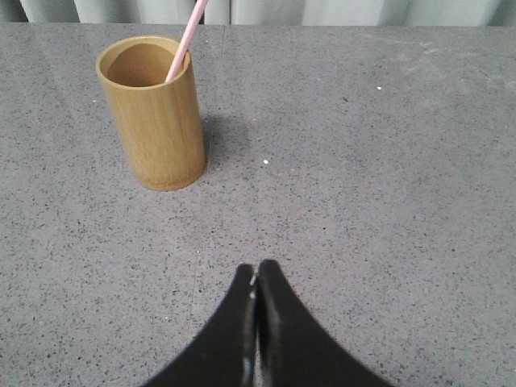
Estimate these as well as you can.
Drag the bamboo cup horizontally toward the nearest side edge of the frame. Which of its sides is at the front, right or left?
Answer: Left
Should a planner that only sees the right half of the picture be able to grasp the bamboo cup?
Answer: No
